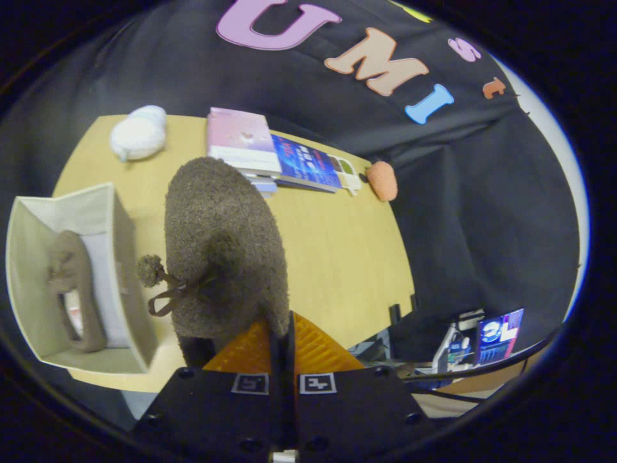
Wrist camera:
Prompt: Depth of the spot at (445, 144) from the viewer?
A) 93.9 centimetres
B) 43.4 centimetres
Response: A

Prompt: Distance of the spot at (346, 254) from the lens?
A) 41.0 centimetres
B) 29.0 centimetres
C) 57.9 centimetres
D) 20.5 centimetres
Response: C

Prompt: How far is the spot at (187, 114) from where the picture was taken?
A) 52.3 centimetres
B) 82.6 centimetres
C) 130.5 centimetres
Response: A

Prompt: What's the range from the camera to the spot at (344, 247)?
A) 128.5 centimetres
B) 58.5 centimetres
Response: B

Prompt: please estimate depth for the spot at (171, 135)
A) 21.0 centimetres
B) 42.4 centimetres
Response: B

